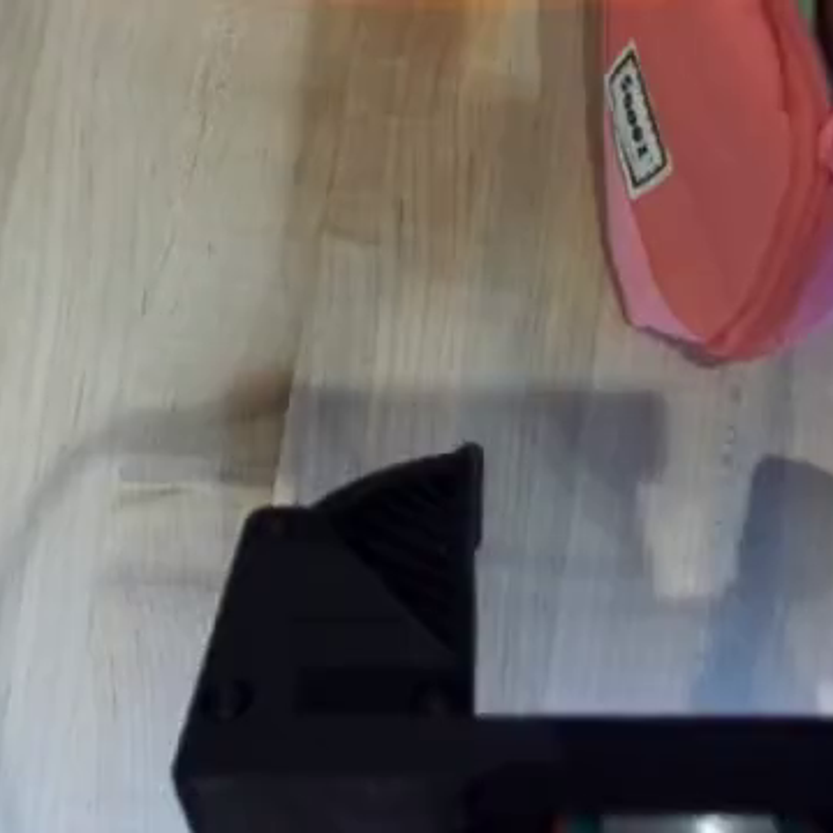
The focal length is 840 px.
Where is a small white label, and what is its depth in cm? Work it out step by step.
Location: (635, 119)
Edges: (619, 56), (652, 187)
Span in the image = √((652 - 619)² + (187 - 56)²) = 135 px
Actual span ≈ 3.8 cm
Depth = focal length × actual span / span in the image = 840 × 3.8 / 135 = 23.6 cm
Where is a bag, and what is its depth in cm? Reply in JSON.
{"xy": [762, 165], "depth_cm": 19.6}
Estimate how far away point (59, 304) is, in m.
0.25
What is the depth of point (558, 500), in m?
0.26
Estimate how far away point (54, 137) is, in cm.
25.6
